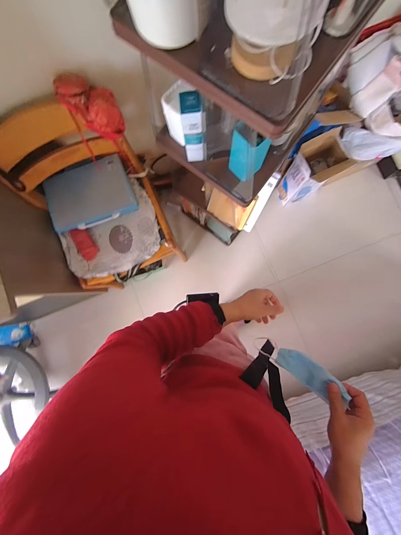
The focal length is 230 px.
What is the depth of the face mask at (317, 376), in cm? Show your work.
Endpoints: (278, 349), (348, 403)
Physical size ≈ 16.3 cm
Size in the image = √((348 - 278)² + (403 - 349)²) = 88 px
Distance = focal length · physical size / size in the image = 230 · 16.3 / 88 = 42.6 cm
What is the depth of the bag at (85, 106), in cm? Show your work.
Endpoints: (60, 73), (123, 134)
Physical size ≈ 26.3 cm
Size in the image = √((123 - 60)² + (134 - 73)²) = 88 px
Distance = focal length · physical size / size in the image = 230 · 26.3 / 88 = 68.7 cm
